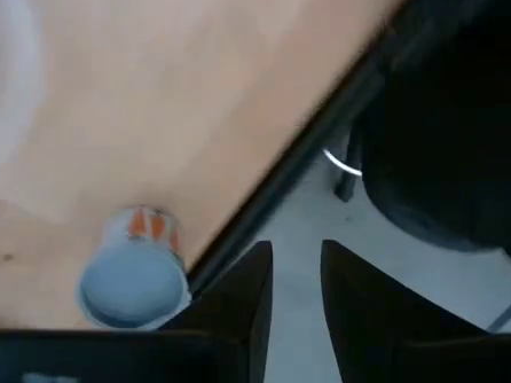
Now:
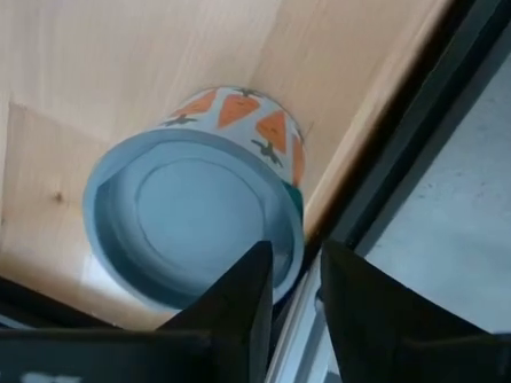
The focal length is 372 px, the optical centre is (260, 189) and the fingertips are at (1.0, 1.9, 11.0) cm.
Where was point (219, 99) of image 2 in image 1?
[145, 220]
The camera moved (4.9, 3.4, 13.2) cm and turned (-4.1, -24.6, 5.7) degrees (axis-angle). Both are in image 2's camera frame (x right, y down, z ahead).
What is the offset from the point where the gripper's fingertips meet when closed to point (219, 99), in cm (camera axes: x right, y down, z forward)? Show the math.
Same point in image 1: (145, 220)
Lens distortion: small
Corrected for the turn = (145, 220) rotated by (4.1, 24.6, -5.7) degrees = (311, 195)
Disparity in y = 195 − 99 = 96 px
Pixels from centre = 195 − 189 = 6 px
Depth = (focal length × move down − pixels from centre × move ahead) / disparity = (372 × 3.4 − 6 × 13.2) / 96 = (1264.8 − 79.2) / 96 = 1185.6 / 96 = 12.3 cm
Right of the camera = (x − centre x) × depth / focal length = (219 − 260) × 12.3 / 372 = -1.4 cm
Down from the camera = (y − centre y) × depth / focal length = (99 − 189) × 12.3 / 372 = -3.0 cm
Offset = (right, down, depth) − fingertips = (-1.4, -3.0, 12.3) − (1.0, 1.9, 11.0) = (-2.4, -4.9, 1.3) cm
Is that point where the fingertips would close? no
